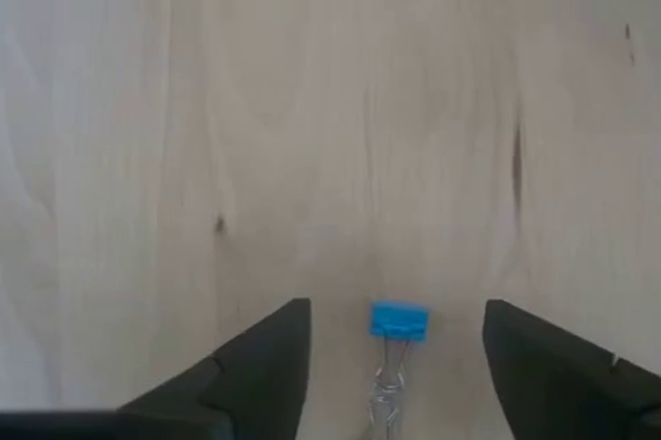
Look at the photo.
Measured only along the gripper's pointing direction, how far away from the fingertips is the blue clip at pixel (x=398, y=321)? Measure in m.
0.015 m
